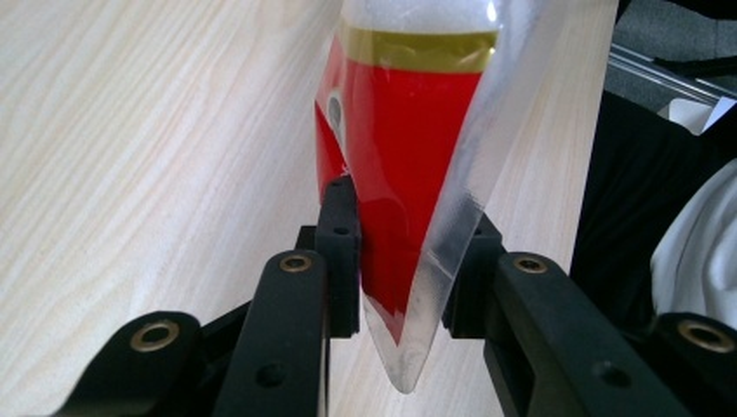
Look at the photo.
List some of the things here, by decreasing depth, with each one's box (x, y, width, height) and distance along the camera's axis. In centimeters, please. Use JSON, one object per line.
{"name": "black fabric", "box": [570, 92, 167, 236], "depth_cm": 36.2}
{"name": "white cloth", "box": [650, 160, 87, 168], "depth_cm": 29.8}

